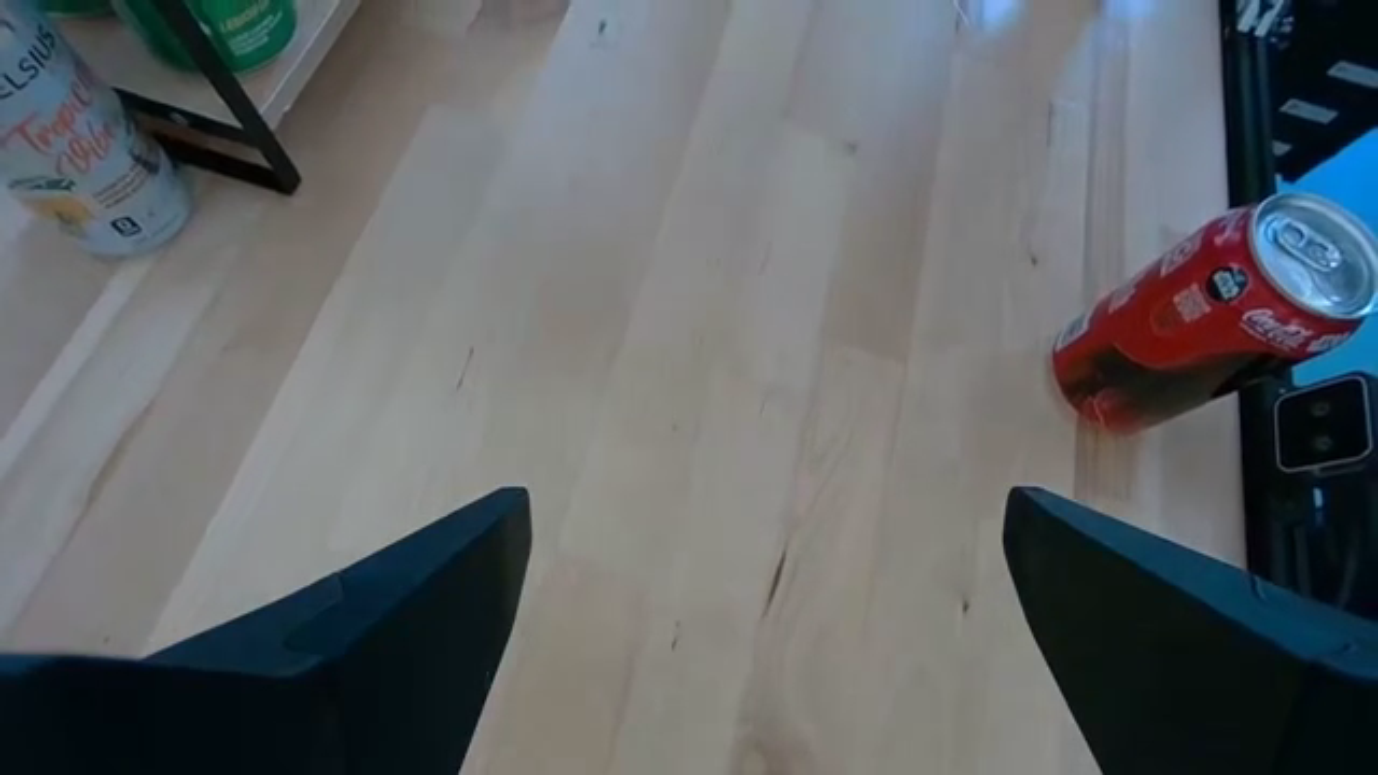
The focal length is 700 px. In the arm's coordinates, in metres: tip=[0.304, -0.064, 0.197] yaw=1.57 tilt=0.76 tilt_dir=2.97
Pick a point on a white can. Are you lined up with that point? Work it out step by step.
White can: at (89, 173)
Where the gripper would land if it went straight down: (647, 625)
Offset right in the picture ~ -0.234 m
Offset up in the picture ~ 0.167 m
Picture right, in the arm's axes = (cos(yaw), sin(yaw)) = (cos(1.57), sin(1.57)) = (0.001, 1.000)
Picture up, in the arm's axes = (-sin(yaw), cos(yaw)) = (-1.000, 0.001)
Move = offset right * picture right + offset up * picture up = -0.234 * (0.001, 1.000) + 0.167 * (-1.000, 0.001) = (-0.167, -0.234) m
Goal = tip + move = (0.304, -0.064) + (-0.167, -0.234) = (0.137, -0.298) m
Length of the move = sqrt((-0.167)**2 + (-0.234)**2) = 0.287 m
Lined up (within 0.02 m)? 0.287 >= 0.02, so no
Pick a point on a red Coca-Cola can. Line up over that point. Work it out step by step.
Red Coca-Cola can: at (1256, 298)
Where the gripper would land if it went straight down: (647, 625)
Offset right in the picture ~ 0.213 m
Offset up in the picture ~ 0.107 m
Picture right, in the arm's axes = (cos(yaw), sin(yaw)) = (cos(1.57), sin(1.57)) = (0.001, 1.000)
Picture up, in the arm's axes = (-sin(yaw), cos(yaw)) = (-1.000, 0.001)
Move = offset right * picture right + offset up * picture up = 0.213 * (0.001, 1.000) + 0.107 * (-1.000, 0.001) = (-0.107, 0.213) m
Goal = tip + move = (0.304, -0.064) + (-0.107, 0.213) = (0.197, 0.149) m
Length of the move = sqrt((-0.107)**2 + 0.213**2) = 0.238 m
Lined up to begin with (within 0.02 m)? 0.238 >= 0.02, so no
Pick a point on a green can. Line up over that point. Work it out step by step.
Green can: at (237, 35)
Where the gripper would land if it went straight down: (647, 625)
Offset right in the picture ~ -0.183 m
Offset up in the picture ~ 0.227 m
Picture right, in the arm's axes = (cos(yaw), sin(yaw)) = (cos(1.57), sin(1.57)) = (0.001, 1.000)
Picture up, in the arm's axes = (-sin(yaw), cos(yaw)) = (-1.000, 0.001)
Move = offset right * picture right + offset up * picture up = -0.183 * (0.001, 1.000) + 0.227 * (-1.000, 0.001) = (-0.227, -0.183) m
Goal = tip + move = (0.304, -0.064) + (-0.227, -0.183) = (0.077, -0.247) m
Length of the move = sqrt((-0.227)**2 + (-0.183)**2) = 0.292 m
Lined up to begin with (within 0.02 m)? 0.292 >= 0.02, so no
